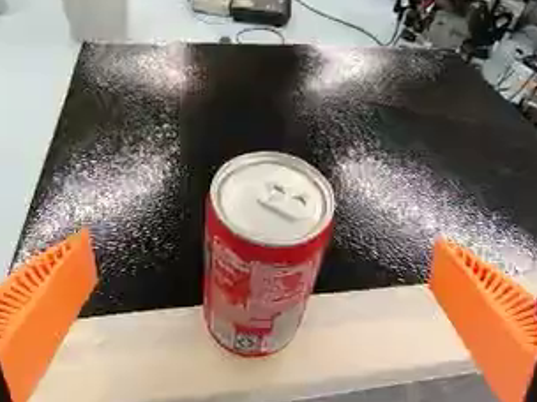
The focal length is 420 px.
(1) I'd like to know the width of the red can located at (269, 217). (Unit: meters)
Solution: about 0.051 m
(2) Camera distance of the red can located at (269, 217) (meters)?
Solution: about 0.175 m
